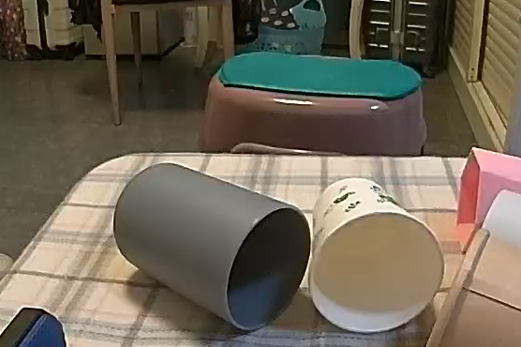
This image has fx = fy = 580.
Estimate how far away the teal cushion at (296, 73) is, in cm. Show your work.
Physical span ≈ 30.9 cm
Endpoints: (220, 69), (420, 82)
Span in the image = √((420 − 220)² + (82 − 69)²) = 200 px
Depth = focal length × physical span / span in the image = 580 × 30.9 / 200 = 89.6 cm
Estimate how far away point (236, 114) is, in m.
0.824
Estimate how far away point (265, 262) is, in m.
0.339
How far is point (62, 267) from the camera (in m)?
0.353
